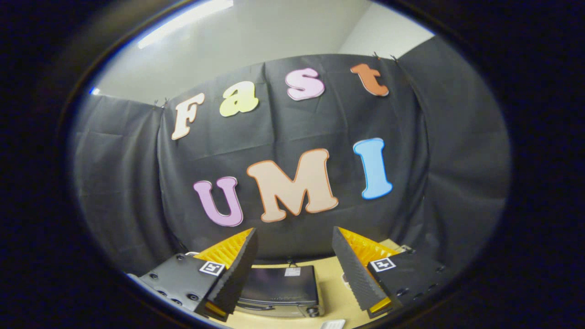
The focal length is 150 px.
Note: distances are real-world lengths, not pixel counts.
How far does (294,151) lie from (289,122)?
158 millimetres

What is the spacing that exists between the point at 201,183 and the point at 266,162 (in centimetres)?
39.7

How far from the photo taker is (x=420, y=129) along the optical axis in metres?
0.637

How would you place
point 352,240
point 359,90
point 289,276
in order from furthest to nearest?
point 359,90
point 289,276
point 352,240

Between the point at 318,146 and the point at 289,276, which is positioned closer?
the point at 289,276

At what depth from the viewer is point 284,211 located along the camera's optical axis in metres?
0.664

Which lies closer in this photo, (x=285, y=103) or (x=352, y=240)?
(x=352, y=240)

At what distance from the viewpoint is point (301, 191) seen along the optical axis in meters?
0.655

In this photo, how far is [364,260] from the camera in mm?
74

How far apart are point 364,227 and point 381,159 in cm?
40.0

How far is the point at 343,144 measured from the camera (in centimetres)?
65.3

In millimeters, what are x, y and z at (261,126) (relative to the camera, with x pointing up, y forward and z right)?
(237, 666, -162)

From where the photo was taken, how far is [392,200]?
65.2cm

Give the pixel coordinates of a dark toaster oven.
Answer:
(279, 289)

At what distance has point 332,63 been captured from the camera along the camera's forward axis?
645 millimetres

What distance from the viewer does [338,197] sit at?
0.655m

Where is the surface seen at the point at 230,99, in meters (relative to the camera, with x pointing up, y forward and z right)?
(0.452, 0.685, -0.365)

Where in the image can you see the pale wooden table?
(336, 292)

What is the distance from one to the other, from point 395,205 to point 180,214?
126.3cm
